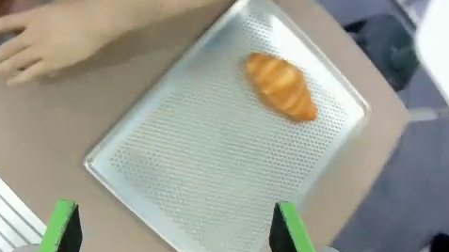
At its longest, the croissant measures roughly 12.1cm.
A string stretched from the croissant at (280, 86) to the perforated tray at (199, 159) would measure 16.6cm.
